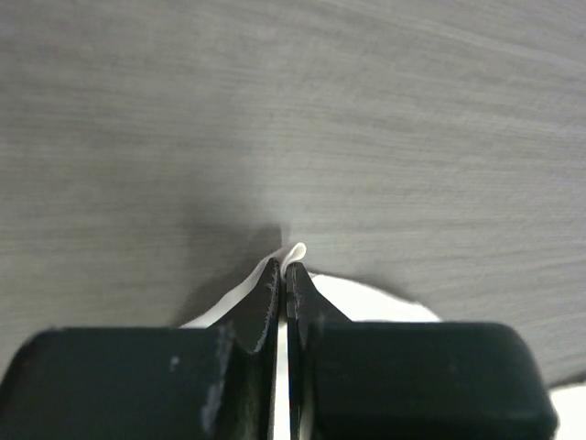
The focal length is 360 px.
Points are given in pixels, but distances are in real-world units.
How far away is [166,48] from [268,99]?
0.040m

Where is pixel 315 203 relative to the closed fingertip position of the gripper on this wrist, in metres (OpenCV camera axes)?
(0.013, -0.026, 0.006)

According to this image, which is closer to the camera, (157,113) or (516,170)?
(157,113)

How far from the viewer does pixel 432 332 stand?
0.034m

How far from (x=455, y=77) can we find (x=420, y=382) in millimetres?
177

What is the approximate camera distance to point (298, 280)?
116mm

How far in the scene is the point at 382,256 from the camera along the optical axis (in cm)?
17.6

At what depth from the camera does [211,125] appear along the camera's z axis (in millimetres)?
132

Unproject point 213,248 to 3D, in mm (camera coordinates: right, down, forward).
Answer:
(-32, 11, 142)

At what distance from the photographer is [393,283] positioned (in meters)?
0.182

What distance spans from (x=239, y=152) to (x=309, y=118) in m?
0.032

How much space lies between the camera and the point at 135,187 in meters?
0.126

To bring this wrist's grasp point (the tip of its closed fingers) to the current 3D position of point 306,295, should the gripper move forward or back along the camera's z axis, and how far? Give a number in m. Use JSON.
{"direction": "back", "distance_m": 0.047}

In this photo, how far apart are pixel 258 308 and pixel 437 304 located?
5.52 inches

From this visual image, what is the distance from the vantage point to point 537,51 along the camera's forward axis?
0.623 ft

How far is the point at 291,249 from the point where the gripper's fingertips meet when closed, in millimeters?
7

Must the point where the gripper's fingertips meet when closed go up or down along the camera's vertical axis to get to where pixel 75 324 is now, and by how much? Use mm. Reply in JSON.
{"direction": "down", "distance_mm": 18}

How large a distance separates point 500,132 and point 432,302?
0.323ft

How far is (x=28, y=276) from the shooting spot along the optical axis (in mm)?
119

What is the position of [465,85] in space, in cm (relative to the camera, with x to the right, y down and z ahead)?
(8.4, -6.7, 17.5)

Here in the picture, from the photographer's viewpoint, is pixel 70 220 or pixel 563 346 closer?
pixel 70 220

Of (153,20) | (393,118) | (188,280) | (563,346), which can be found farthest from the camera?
(563,346)

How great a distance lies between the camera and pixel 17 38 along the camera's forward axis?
0.105 metres

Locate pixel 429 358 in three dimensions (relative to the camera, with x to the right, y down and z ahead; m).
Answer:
(0.012, 0.012, 0.032)

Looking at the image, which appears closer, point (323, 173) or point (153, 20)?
point (153, 20)

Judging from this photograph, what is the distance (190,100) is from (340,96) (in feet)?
0.200

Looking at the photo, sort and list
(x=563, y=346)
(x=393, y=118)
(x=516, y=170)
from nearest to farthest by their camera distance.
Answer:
(x=393, y=118) → (x=516, y=170) → (x=563, y=346)
